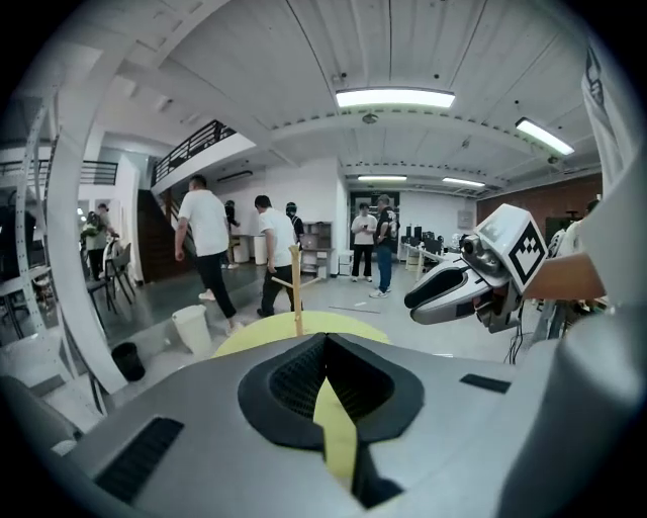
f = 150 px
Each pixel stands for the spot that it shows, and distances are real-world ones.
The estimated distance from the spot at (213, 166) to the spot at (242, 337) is 388 cm.
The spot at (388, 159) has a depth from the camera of 313 cm.
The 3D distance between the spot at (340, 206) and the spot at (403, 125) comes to 219 cm.
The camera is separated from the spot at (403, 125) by 172 cm.
